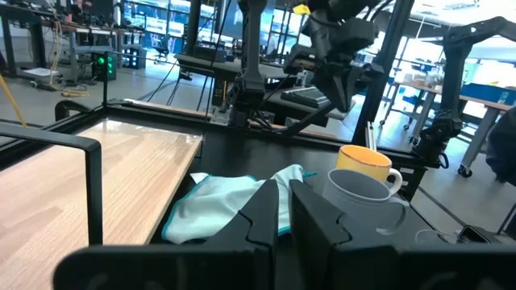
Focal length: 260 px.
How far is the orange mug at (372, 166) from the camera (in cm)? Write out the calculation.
Physical span ≈ 12.2 cm
Edges: (339, 151), (402, 181)
Apparent span = √((402 − 339)² + (181 − 151)²) = 70 px
Depth = focal length × physical span / apparent span = 260 × 12.2 / 70 = 45.3 cm
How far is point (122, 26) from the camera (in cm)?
402.1
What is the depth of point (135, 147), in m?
0.449
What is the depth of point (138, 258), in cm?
3.6
